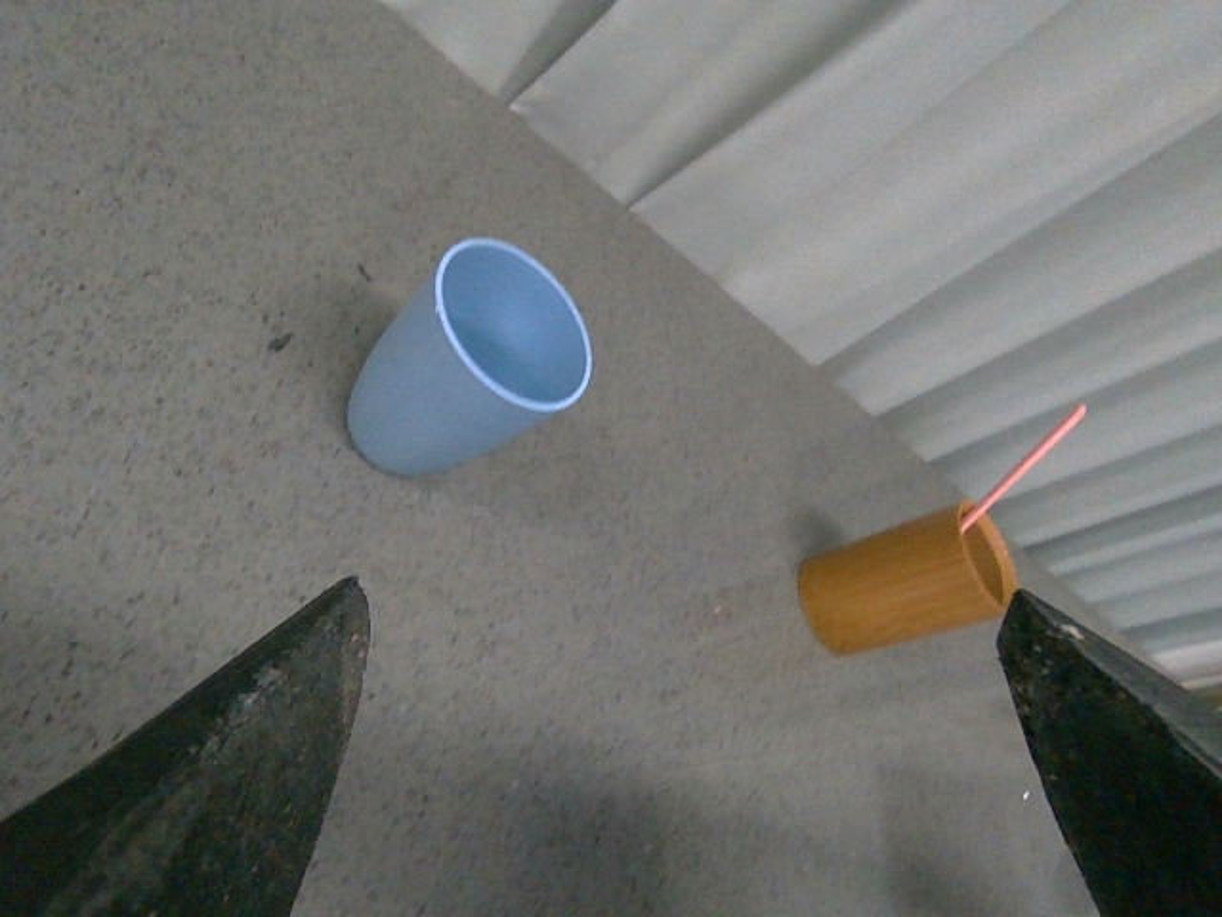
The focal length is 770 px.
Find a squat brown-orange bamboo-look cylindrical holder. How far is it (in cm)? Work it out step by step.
Pixel: (923, 577)
Edges: (809, 619), (1007, 548)
Span in pixels = √((1007 − 809)² + (619 − 548)²) = 210 px
Actual span ≈ 14.3 cm
Depth = focal length × actual span ÷ span in pixels = 770 × 14.3 ÷ 210 = 52.4 cm
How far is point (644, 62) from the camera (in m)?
0.541
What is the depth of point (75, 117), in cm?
32.2
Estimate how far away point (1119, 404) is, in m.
0.756
